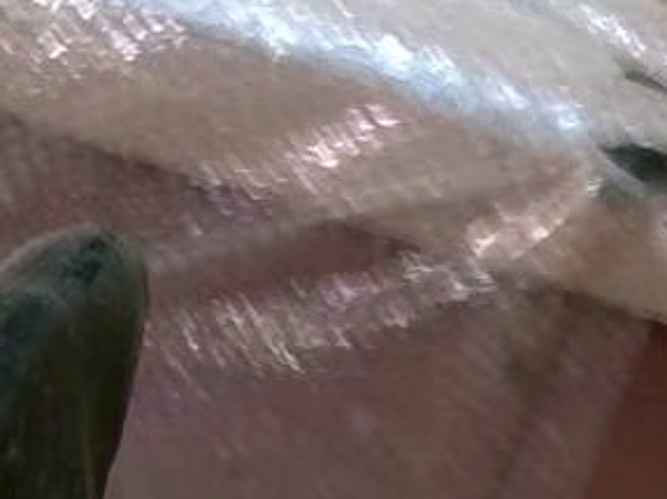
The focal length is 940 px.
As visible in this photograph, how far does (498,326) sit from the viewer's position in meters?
0.396

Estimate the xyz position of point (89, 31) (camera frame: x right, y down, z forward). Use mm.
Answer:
(-98, -87, 369)

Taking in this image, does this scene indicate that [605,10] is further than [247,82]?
Yes

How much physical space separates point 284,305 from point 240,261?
2.8cm

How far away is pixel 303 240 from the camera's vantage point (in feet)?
1.304

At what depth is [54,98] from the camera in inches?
15.23

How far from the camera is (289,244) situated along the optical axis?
40.1 cm

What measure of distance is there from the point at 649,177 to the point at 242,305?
0.185 meters

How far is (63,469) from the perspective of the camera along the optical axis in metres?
0.076

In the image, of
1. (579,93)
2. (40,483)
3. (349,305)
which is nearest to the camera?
(40,483)

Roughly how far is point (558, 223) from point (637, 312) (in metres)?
0.054

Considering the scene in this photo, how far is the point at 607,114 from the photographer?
0.347 meters

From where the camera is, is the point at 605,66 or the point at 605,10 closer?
the point at 605,66

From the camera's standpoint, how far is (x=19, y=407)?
6.8 cm

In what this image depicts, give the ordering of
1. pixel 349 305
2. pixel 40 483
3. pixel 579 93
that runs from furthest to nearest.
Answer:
1. pixel 349 305
2. pixel 579 93
3. pixel 40 483

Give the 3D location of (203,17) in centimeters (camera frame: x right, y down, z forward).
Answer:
(-5.1, -9.0, 35.8)

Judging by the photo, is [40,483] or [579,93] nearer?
[40,483]

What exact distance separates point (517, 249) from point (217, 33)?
0.479ft

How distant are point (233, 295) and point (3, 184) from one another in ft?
0.371

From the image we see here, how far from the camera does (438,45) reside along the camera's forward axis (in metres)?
0.356

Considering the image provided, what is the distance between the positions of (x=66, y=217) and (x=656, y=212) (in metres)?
0.251

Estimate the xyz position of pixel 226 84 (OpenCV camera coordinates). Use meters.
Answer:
(-0.043, -0.065, 0.366)

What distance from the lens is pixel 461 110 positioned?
1.156 ft
